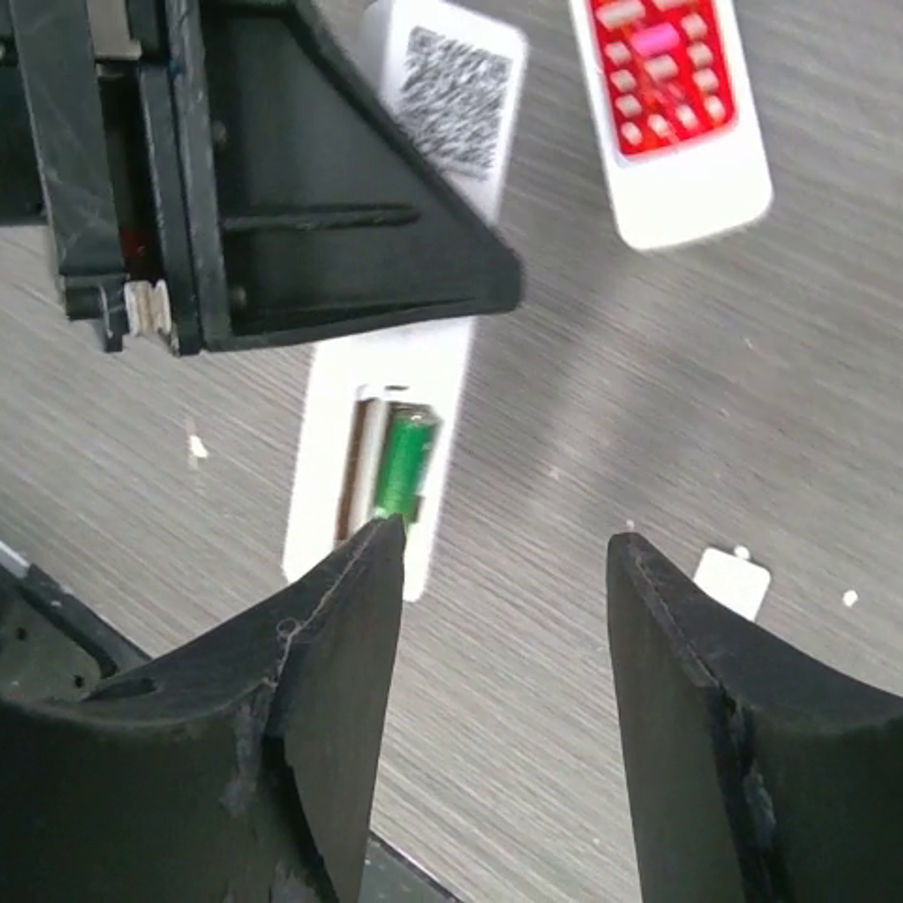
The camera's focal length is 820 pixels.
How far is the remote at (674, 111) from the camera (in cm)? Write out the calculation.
Real size ≈ 5.3 cm
Endpoints: (597, 128), (752, 95)
Apparent size = √((752 - 597)² + (128 - 95)²) = 158 px
Distance = focal length · real size / apparent size = 820 · 5.3 / 158 = 27.5 cm
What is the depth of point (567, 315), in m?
0.31
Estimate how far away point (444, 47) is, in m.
0.18
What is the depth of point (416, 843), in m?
0.34
